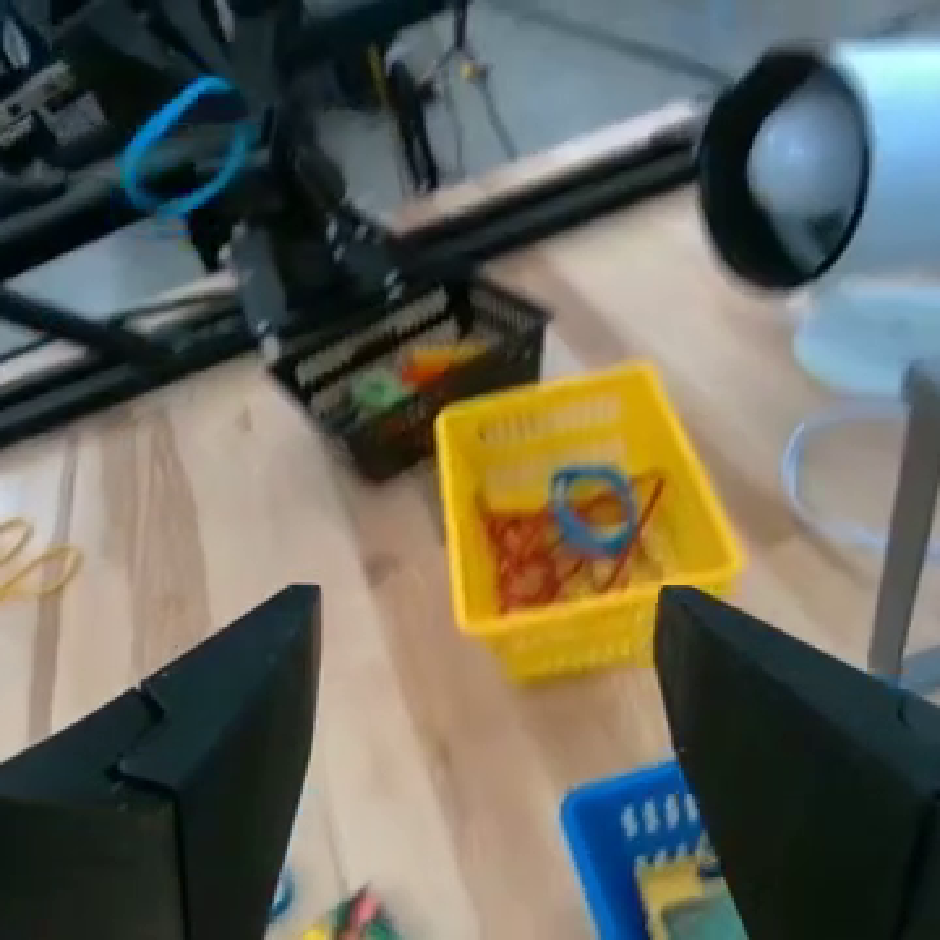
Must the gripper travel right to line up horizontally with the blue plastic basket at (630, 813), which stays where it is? Yes.
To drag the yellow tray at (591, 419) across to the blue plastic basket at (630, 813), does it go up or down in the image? Down.
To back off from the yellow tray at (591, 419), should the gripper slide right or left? Left.
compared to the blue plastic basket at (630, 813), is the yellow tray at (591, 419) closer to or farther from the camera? Farther.
